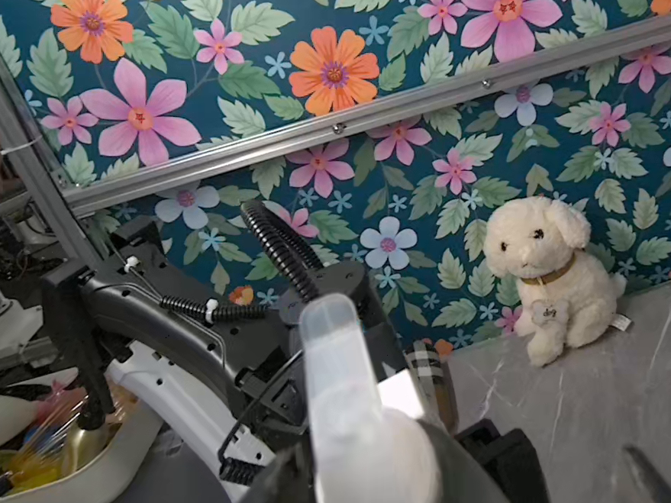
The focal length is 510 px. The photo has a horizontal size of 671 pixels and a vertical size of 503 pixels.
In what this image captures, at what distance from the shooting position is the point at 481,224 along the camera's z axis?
0.782m

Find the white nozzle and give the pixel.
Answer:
[359, 452]

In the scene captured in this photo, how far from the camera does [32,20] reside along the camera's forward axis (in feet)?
2.218

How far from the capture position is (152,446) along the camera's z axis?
93.1 centimetres

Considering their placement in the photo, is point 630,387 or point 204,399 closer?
point 204,399

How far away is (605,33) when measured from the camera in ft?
2.034

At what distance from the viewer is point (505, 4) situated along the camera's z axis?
623mm

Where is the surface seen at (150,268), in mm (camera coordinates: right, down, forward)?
(-147, 9, 473)

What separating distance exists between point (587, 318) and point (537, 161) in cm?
22.8

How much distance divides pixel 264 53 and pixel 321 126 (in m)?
0.113

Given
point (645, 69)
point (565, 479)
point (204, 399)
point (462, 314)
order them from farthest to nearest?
point (462, 314) > point (645, 69) > point (565, 479) > point (204, 399)

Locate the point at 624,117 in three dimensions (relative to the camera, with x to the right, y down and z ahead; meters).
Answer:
(0.432, -0.186, 0.685)

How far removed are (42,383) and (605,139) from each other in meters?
1.051

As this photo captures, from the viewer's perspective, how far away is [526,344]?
0.780m

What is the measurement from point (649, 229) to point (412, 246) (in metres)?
0.393

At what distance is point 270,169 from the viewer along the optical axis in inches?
29.85

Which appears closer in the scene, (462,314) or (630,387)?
(630,387)

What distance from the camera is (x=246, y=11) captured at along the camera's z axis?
0.655 m
